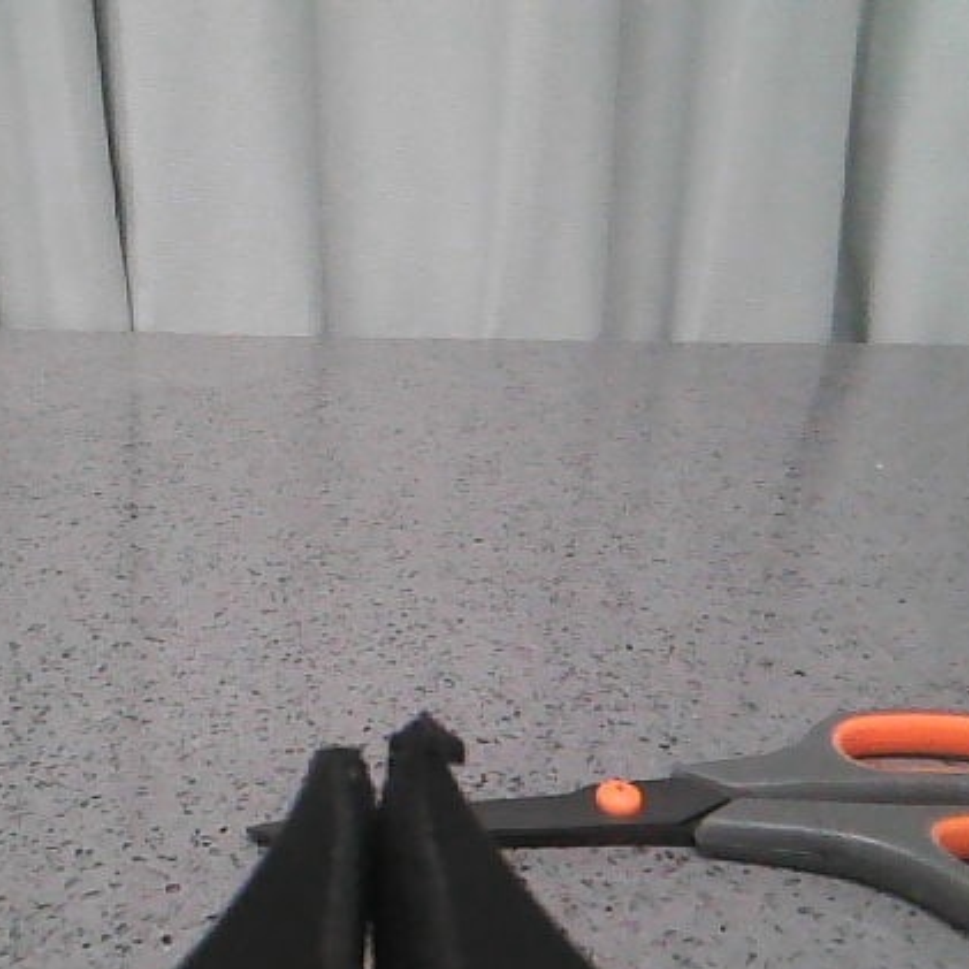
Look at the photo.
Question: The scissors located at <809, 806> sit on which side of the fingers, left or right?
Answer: right

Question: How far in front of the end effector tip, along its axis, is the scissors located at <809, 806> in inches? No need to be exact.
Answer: 4

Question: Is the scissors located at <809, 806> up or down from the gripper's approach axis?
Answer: down

